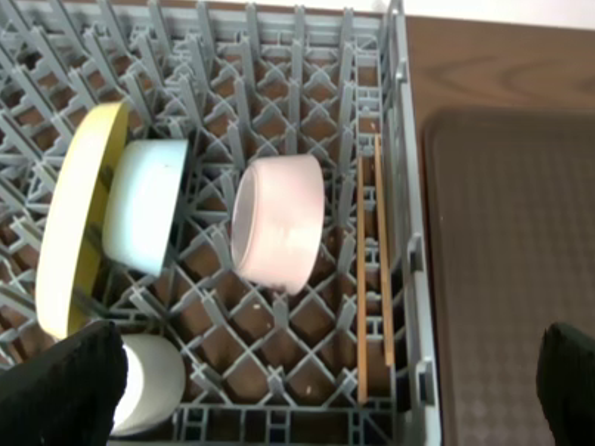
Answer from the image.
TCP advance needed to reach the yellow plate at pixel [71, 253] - 0.169 m
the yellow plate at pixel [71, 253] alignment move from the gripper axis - left: 0.153 m and down: 0.094 m
